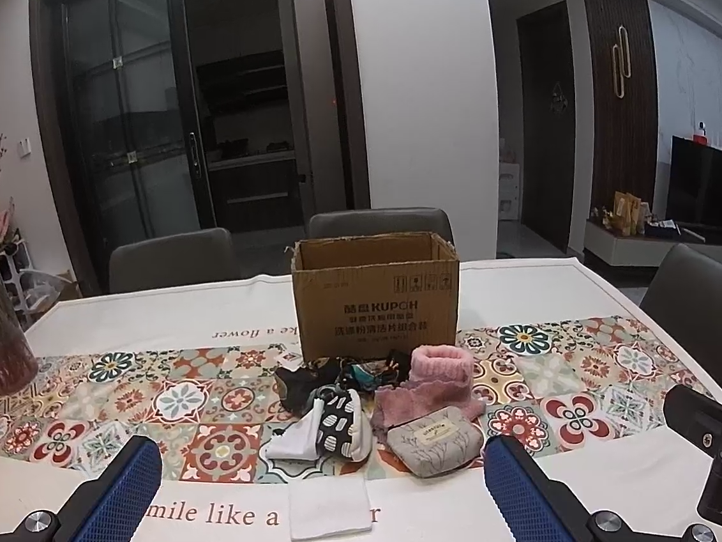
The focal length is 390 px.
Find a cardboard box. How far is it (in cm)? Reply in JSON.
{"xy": [375, 299], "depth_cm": 53.6}
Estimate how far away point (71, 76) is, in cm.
138.2
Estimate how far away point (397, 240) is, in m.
0.64
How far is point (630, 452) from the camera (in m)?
0.35
